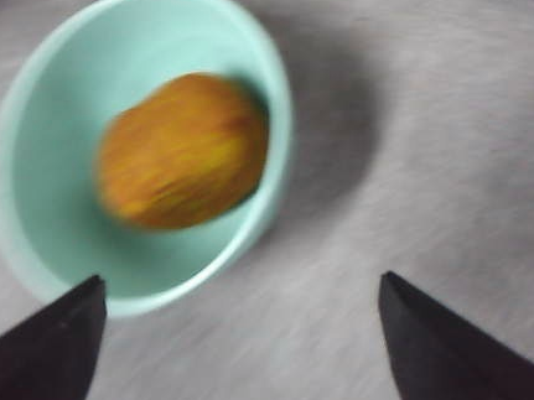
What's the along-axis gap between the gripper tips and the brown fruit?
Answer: 0.088 m
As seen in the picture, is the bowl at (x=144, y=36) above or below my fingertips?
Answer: above
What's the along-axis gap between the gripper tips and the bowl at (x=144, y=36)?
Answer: 0.139 m
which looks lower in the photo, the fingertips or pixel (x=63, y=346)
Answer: pixel (x=63, y=346)
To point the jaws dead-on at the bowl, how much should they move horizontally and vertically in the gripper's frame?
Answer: 0.042 m left and 0.034 m up
